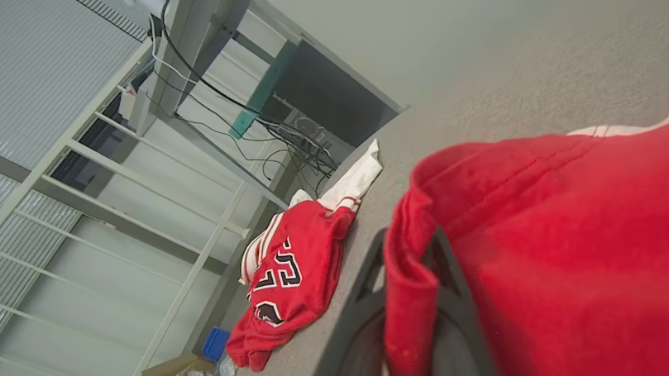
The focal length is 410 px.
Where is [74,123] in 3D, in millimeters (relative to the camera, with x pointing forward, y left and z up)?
(2127, 1202, 299)

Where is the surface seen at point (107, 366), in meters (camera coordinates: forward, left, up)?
(1.914, 0.981, -0.780)

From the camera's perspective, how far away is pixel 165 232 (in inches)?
86.74

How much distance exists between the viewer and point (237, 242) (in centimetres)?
232.9

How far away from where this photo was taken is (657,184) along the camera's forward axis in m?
0.105

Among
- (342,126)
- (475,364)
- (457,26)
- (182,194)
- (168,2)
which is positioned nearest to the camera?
(475,364)

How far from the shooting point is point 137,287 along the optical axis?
2071mm

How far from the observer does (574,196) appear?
12.2 centimetres

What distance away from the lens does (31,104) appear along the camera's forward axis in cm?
208.4

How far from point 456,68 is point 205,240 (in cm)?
182.3

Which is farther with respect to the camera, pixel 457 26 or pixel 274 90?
pixel 274 90

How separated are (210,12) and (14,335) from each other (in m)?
1.618

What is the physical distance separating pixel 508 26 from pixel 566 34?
441 millimetres

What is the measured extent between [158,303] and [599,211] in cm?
224.7

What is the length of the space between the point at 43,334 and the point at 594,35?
222.8cm

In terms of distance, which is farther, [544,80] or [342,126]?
[342,126]

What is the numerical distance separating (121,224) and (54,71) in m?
0.800

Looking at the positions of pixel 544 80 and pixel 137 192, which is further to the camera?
pixel 137 192

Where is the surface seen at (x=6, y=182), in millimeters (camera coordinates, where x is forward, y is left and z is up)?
(1949, 1384, 22)

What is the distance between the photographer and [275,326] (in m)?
0.408

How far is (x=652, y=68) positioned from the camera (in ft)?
0.599

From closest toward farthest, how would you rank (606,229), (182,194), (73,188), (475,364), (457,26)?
1. (475,364)
2. (606,229)
3. (457,26)
4. (73,188)
5. (182,194)

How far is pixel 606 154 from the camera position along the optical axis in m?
0.133
